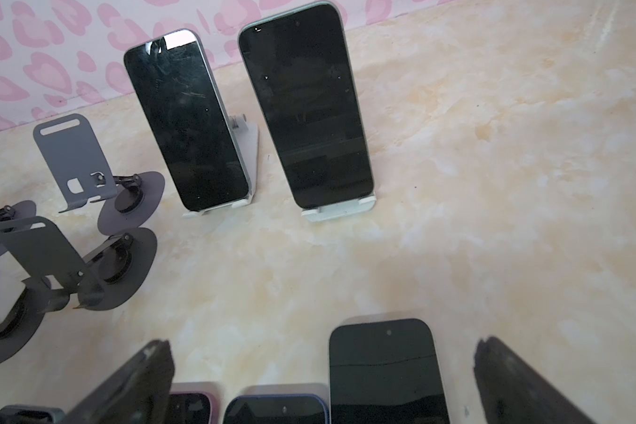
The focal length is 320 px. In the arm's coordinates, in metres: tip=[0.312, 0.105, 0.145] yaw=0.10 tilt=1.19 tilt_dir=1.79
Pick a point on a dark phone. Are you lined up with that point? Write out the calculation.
Dark phone: at (387, 397)
Where the gripper would land if lowered straight down: (381, 414)
Error right in the picture: about 0.005 m
Error up in the picture: about 0.008 m
Picture right, in the arm's axes = (cos(yaw), sin(yaw)) = (cos(0.10), sin(0.10)) = (0.995, 0.100)
Picture up, in the arm's axes = (-sin(yaw), cos(yaw)) = (-0.100, 0.995)
Move = error right * picture right + error up * picture up = 0.005 * (0.995, 0.100) + 0.008 * (-0.100, 0.995) = (0.004, 0.008) m
Goal = tip + move = (0.312, 0.105) + (0.004, 0.008) = (0.316, 0.113) m
Distance to move = sqrt(0.004^2 + 0.008^2) = 0.009 m
Lined up (within 0.02 m)? 0.009 < 0.02, so yes
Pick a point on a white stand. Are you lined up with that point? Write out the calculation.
White stand: at (350, 207)
Where the gripper would land if lowered straight down: (381, 414)
Error right in the picture: about -0.011 m
Error up in the picture: about 0.140 m
Picture right, in the arm's axes = (cos(yaw), sin(yaw)) = (cos(0.10), sin(0.10)) = (0.995, 0.100)
Picture up, in the arm's axes = (-sin(yaw), cos(yaw)) = (-0.100, 0.995)
Move = error right * picture right + error up * picture up = -0.011 * (0.995, 0.100) + 0.140 * (-0.100, 0.995) = (-0.025, 0.138) m
Goal = tip + move = (0.312, 0.105) + (-0.025, 0.138) = (0.287, 0.243) m
Distance to move = sqrt((-0.025)^2 + 0.138^2) = 0.140 m
Lined up (within 0.02 m)? 0.140 >= 0.02, so no
